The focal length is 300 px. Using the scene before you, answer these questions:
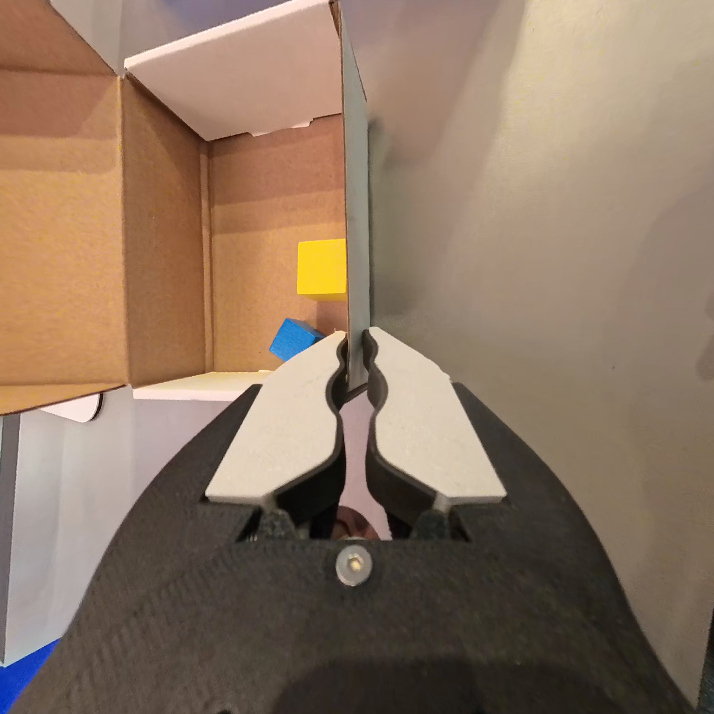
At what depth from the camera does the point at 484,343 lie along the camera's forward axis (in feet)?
0.464

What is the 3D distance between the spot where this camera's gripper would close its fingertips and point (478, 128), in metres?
0.115

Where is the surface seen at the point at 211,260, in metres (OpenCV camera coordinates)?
(-0.091, -0.061, 0.189)

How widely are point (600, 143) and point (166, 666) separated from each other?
0.650 ft

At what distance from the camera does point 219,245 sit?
0.614ft

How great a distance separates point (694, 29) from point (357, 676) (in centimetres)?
21.8

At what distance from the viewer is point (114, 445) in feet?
0.885

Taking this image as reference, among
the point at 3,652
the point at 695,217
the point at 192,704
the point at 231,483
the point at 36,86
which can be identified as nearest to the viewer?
the point at 192,704

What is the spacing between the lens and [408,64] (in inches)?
6.21

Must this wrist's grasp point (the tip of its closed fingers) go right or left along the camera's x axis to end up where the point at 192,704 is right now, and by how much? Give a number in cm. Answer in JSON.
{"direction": "left", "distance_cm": 2.0}

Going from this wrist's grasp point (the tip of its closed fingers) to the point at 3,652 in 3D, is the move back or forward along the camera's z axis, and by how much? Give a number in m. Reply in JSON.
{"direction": "forward", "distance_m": 0.222}

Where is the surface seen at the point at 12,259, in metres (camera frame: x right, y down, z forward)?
(-0.161, -0.046, 0.140)

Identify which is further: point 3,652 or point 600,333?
point 3,652

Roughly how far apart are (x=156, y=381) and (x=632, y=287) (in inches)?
8.68

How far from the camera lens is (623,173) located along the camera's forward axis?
0.120 m

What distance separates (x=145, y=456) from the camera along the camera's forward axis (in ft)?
0.823

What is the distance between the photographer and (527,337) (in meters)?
0.134

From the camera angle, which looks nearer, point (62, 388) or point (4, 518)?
point (62, 388)

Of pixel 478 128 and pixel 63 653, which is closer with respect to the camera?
pixel 63 653

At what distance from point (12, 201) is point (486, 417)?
22.1cm

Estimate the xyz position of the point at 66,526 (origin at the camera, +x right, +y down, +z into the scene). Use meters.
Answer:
(-0.296, 0.172, 0.304)

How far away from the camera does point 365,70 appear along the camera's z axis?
16.8 cm

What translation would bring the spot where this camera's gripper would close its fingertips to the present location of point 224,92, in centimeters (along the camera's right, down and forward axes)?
(-6.6, -12.3, 0.8)

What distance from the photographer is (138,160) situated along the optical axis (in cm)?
14.8

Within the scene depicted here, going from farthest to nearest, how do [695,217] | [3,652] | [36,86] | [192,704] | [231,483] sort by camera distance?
[3,652]
[36,86]
[695,217]
[231,483]
[192,704]

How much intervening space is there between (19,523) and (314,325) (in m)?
0.460

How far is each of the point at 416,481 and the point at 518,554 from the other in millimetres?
22
